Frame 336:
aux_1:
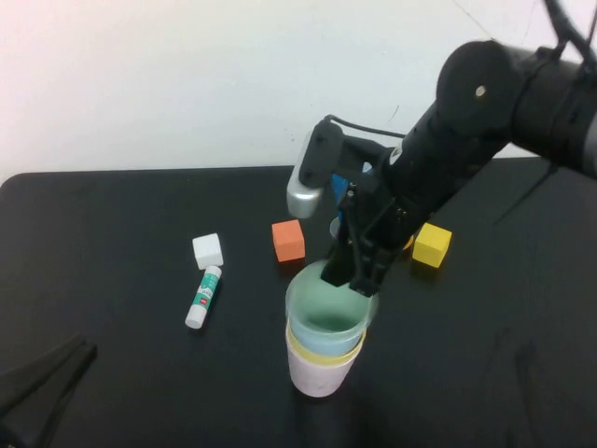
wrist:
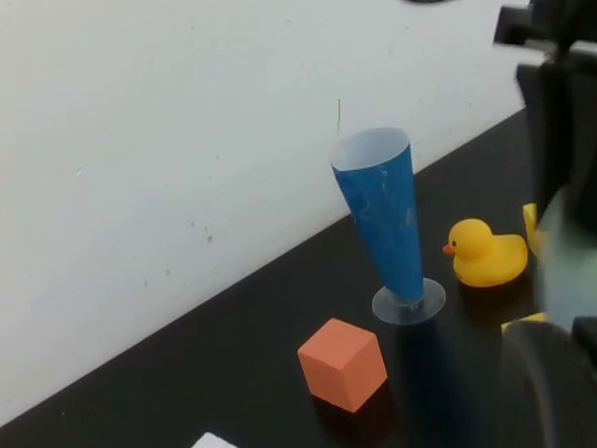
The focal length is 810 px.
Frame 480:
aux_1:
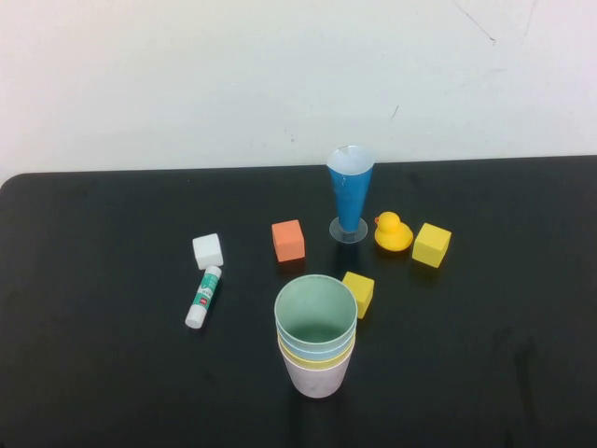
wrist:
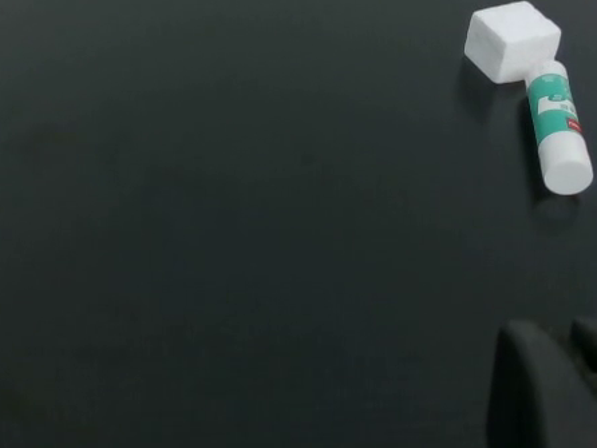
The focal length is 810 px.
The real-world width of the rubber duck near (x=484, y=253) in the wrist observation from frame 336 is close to five centimetres.
